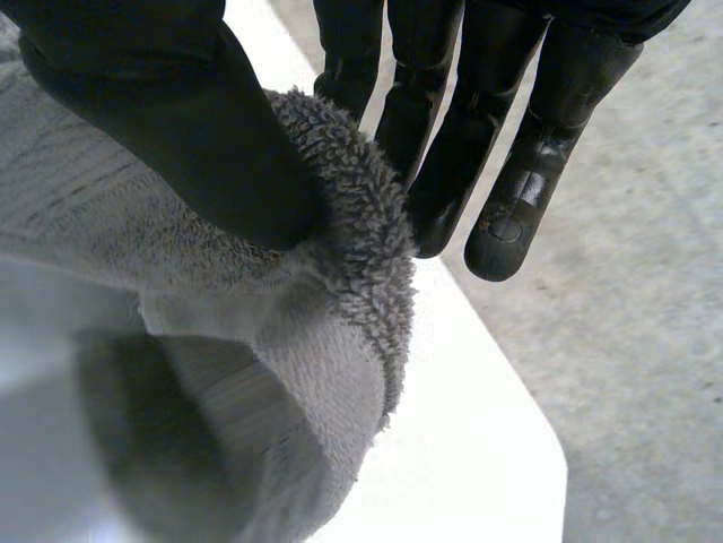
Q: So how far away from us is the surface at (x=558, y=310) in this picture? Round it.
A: 25 inches
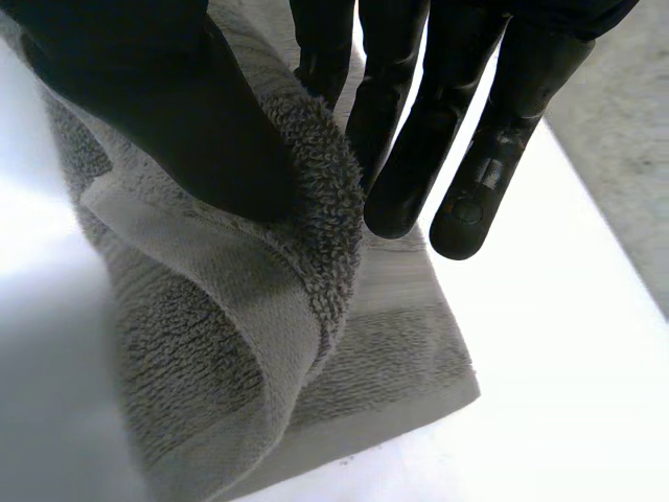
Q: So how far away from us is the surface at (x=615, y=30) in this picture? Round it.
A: 22 inches
